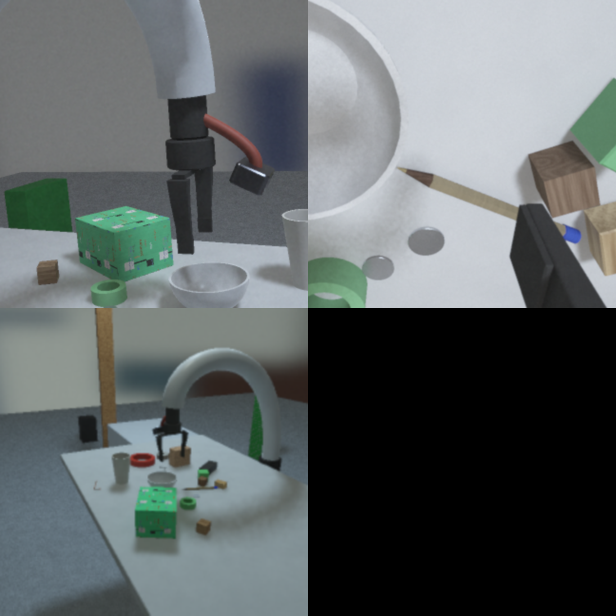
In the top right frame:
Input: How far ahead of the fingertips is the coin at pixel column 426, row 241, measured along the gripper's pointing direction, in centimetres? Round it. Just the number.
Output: 10
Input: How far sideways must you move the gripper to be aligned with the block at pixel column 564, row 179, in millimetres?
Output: right 90
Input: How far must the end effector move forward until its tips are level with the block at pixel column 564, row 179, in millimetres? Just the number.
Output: 76
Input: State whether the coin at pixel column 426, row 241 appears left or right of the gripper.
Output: right
